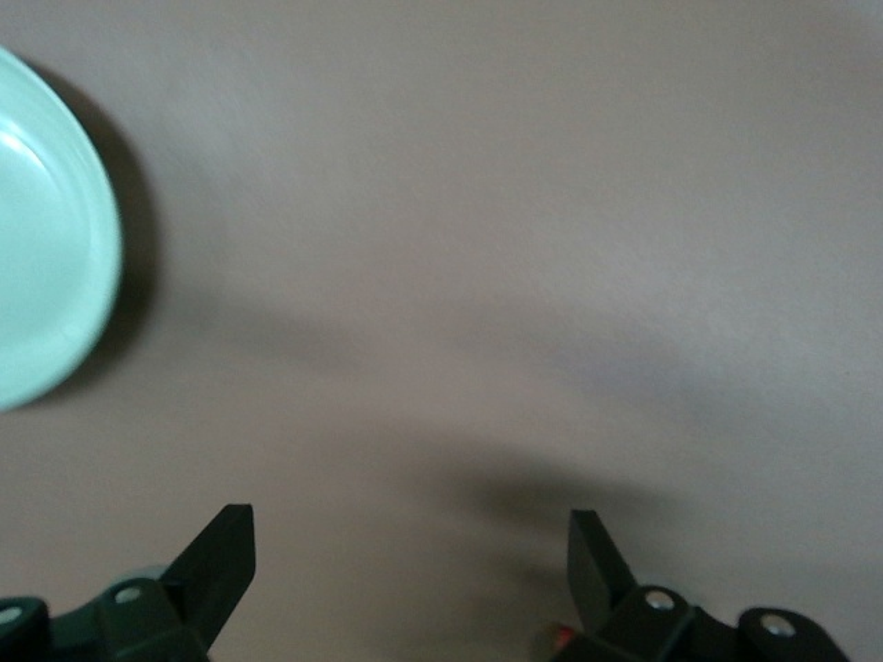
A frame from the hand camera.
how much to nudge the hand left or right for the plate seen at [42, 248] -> left 21.0 centimetres
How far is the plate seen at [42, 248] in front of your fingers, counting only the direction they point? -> approximately 13.4 centimetres
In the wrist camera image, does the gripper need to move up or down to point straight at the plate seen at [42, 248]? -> up
